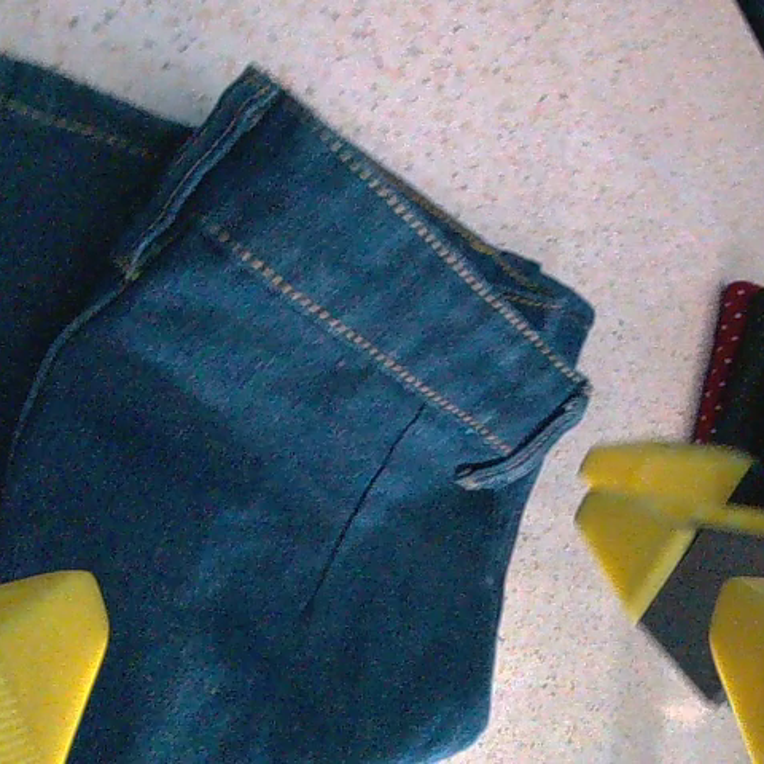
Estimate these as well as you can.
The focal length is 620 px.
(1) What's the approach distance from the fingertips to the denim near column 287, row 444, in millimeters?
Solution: 96mm
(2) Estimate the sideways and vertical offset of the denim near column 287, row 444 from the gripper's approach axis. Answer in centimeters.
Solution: Left: 3.7cm; down: 3.4cm
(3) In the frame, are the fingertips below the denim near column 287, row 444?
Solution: Yes
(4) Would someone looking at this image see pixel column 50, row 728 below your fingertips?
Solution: Yes
